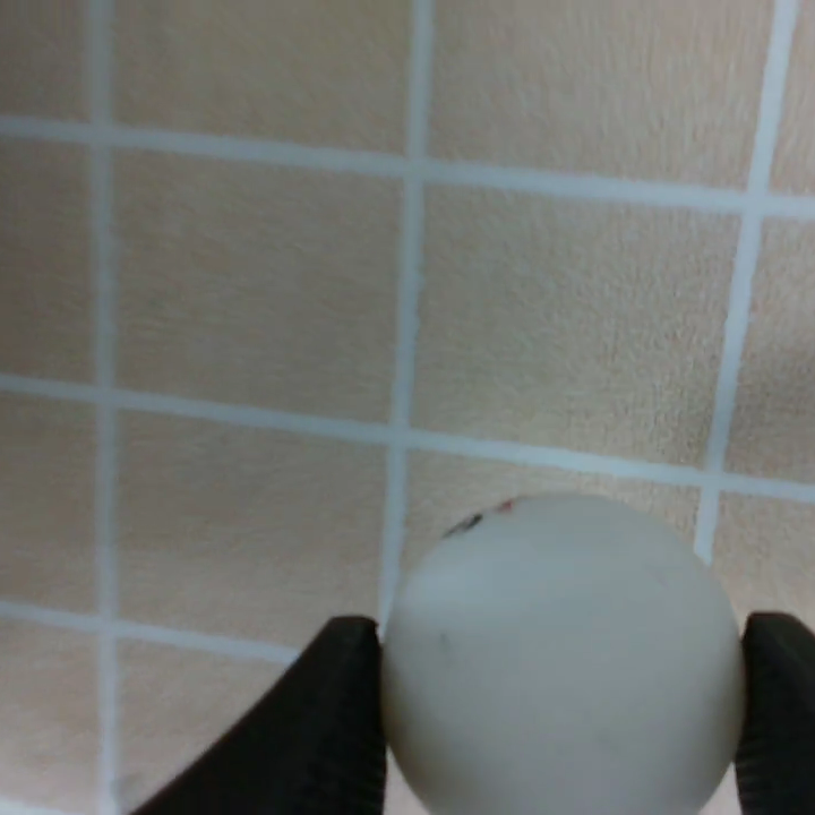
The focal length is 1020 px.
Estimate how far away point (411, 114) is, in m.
0.139
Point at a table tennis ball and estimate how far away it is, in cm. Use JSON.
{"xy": [564, 654], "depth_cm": 9.5}
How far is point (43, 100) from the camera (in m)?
0.146
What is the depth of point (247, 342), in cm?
15.1
